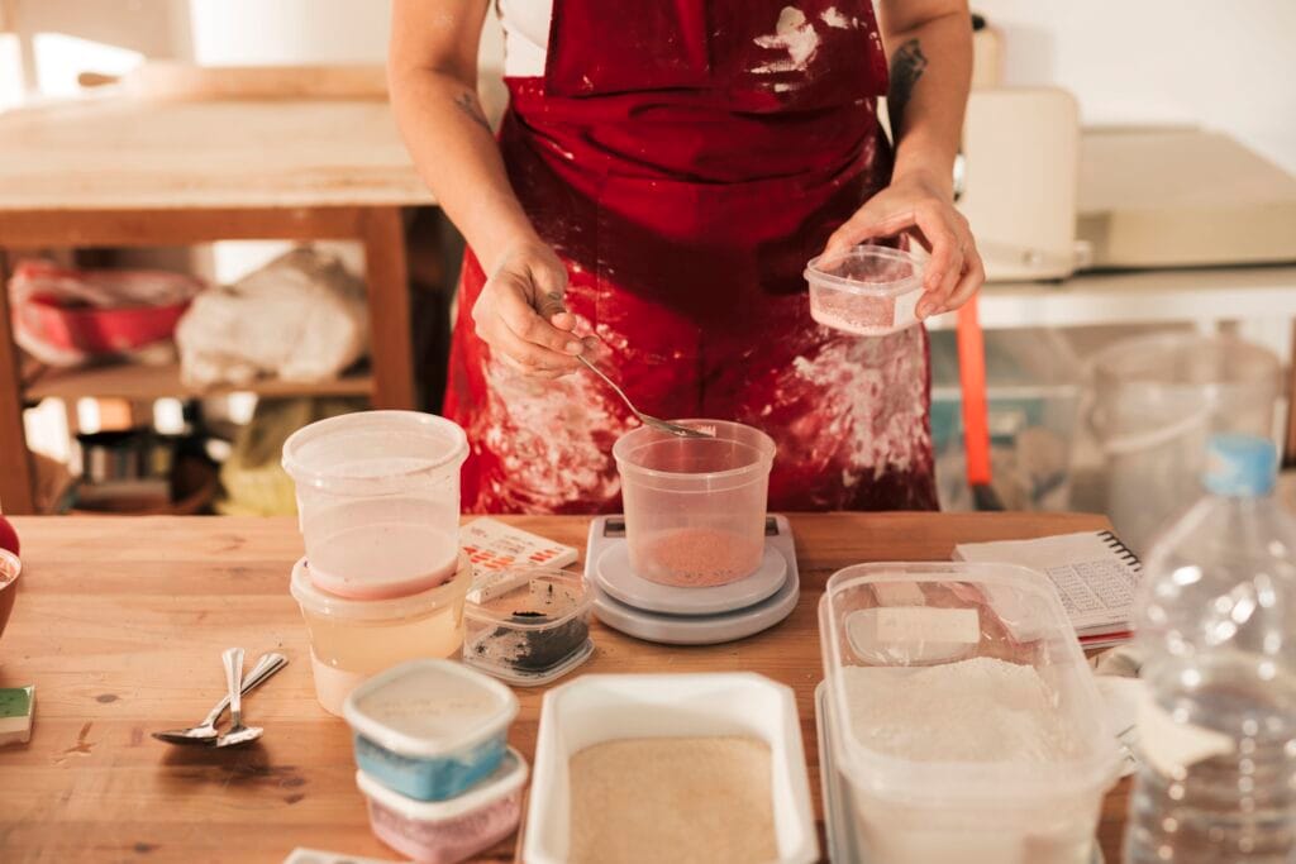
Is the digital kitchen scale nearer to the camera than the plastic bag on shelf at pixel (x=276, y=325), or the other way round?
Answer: The digital kitchen scale.
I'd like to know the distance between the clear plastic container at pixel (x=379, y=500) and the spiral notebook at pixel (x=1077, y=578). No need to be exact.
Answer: 55 centimetres.
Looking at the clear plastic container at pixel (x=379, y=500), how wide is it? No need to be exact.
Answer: 13 centimetres.
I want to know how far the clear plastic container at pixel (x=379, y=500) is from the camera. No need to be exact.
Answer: 145 centimetres.
